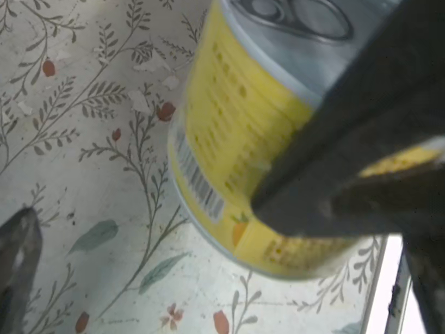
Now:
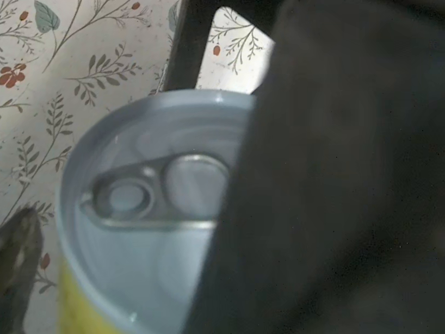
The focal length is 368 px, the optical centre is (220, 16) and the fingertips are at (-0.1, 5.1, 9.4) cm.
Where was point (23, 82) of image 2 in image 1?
out of view
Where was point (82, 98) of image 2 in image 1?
[160, 0]
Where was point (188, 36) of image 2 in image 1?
out of view
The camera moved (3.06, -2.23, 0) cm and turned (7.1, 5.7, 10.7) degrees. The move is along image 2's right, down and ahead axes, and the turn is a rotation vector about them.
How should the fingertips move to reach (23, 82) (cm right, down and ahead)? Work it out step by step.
Match in image 1: out of view, so can't triangulate
Depth ~ 26.4 cm
Right of the camera ~ -14.2 cm
Down from the camera ~ 4.4 cm
Offset = (right, down, depth) - fingertips = (-14.2, 4.4, 26.4) - (-0.1, 5.1, 9.4) = (-14.1, -0.7, 17.0) cm
Would the fingertips close on that exact spot? no
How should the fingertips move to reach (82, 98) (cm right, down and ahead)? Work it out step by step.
Match in image 1: (160, 0)
Lens distortion: small
Corrected for the turn = (160, 0) rotated by (-7.1, -5.7, -10.7) degrees = (124, 61)
Disparity in x = 124 - 82 = 42 px
Pixels from centre = 124 - 220 = -96 px
Depth = (focal length * move right - pixels from centre * move ahead) / disparity = (368 * 3.06 - (-96) * 0) / 42 = (1126.08 - 0) / 42 = 1126.08 / 42 = 26.8 cm
Right of the camera ~ -10.1 cm
Down from the camera ~ 5.6 cm
Offset = (right, down, depth) - fingertips = (-10.1, 5.6, 26.8) - (-0.1, 5.1, 9.4) = (-10.0, 0.5, 17.4) cm
Would the fingertips close on that exact spot? no
